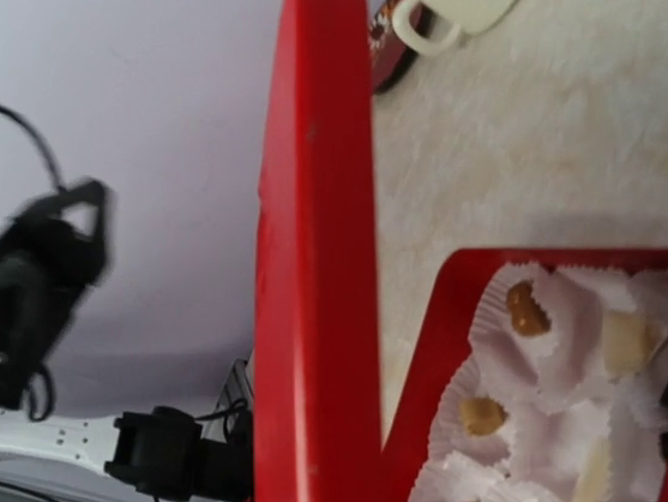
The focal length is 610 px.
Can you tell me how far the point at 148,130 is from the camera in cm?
73.0

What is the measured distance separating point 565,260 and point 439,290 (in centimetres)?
8.2

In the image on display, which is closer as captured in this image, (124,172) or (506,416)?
(506,416)

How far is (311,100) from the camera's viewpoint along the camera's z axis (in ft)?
0.280

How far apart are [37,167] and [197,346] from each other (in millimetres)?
318

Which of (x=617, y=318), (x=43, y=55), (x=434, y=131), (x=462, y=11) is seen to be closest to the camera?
(x=617, y=318)

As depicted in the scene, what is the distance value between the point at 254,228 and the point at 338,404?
73.7cm

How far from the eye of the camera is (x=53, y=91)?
2.235ft

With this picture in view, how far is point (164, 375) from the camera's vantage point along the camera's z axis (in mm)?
829

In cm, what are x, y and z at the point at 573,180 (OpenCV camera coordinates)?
(15.0, -4.4, 36.6)

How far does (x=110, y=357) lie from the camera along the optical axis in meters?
0.798

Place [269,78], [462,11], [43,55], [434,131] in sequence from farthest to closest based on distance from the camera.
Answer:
[269,78]
[43,55]
[434,131]
[462,11]

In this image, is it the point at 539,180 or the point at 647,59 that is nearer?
the point at 647,59

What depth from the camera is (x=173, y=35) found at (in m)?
0.709

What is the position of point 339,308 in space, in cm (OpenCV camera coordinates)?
(0.1, 0.7, 8.0)

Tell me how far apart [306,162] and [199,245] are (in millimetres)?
726

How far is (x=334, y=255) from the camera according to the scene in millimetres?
81

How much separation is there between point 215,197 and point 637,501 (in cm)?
63.2

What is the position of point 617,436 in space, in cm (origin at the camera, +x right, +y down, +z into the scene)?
(12.6, 8.3, 25.2)

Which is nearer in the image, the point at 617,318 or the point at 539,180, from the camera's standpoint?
the point at 617,318

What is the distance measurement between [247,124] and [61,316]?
0.472 metres

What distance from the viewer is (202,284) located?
804 mm

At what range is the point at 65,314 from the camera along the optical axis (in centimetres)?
34.6
